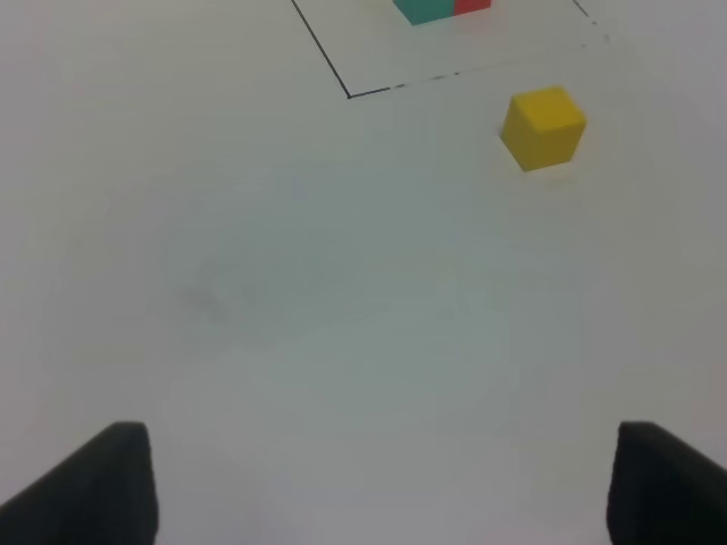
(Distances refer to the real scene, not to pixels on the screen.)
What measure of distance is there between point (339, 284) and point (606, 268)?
0.575 ft

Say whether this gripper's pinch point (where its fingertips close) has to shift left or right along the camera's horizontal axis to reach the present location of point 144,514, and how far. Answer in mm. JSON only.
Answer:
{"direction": "left", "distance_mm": 40}

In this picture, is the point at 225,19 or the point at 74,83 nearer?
the point at 74,83

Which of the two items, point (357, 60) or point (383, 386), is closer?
point (383, 386)

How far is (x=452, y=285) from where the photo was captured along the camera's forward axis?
1.443 feet

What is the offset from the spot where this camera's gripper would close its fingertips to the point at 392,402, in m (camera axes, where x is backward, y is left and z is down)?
(-0.267, -0.010, 0.041)

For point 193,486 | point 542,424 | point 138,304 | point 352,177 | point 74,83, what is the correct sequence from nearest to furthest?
1. point 193,486
2. point 542,424
3. point 138,304
4. point 352,177
5. point 74,83

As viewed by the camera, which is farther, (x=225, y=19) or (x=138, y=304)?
(x=225, y=19)

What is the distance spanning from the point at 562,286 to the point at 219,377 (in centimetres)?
22.1

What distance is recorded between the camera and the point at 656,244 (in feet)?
1.531

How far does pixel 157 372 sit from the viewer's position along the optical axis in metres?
0.395

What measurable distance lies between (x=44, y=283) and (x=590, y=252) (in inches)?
13.72

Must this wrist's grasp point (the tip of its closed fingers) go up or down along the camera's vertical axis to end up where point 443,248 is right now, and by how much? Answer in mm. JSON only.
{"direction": "up", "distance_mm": 49}

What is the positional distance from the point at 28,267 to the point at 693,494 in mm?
427

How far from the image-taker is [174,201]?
1.544 feet

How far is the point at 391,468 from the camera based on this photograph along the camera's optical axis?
0.368 m

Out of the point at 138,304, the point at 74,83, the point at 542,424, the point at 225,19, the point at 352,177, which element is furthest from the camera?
the point at 225,19

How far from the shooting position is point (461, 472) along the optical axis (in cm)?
36.9

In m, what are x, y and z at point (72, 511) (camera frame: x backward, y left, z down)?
(-0.091, 0.039, 0.031)

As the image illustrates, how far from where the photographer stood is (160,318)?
1.367 feet

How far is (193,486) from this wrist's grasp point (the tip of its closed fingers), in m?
0.265

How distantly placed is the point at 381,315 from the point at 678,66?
1.168 ft

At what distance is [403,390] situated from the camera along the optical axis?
396 millimetres

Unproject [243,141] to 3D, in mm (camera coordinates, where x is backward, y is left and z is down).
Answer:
(-507, 93, -100)

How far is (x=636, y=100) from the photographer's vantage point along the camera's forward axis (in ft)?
1.814

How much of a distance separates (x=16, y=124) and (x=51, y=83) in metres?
0.048

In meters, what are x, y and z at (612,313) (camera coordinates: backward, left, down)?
(-0.432, -0.152, 0.023)
